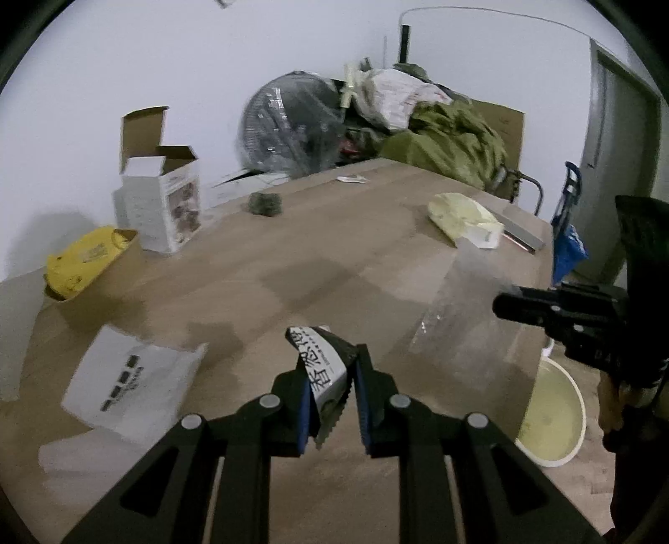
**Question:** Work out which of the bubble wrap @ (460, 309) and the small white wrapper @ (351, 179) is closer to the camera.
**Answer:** the bubble wrap

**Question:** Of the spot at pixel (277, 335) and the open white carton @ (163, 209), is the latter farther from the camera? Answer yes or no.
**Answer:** yes

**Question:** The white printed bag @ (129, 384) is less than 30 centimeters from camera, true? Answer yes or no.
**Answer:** yes

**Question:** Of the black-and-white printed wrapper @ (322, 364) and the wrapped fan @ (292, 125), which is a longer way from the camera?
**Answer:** the wrapped fan

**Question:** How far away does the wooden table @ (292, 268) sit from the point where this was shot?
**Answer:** roughly 31.9 centimeters

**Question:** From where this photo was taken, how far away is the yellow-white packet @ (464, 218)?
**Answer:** roughly 35.5 centimeters

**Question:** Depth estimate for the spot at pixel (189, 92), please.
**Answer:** roughly 45.5 centimeters

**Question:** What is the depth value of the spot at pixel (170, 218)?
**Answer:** roughly 30.5 centimeters

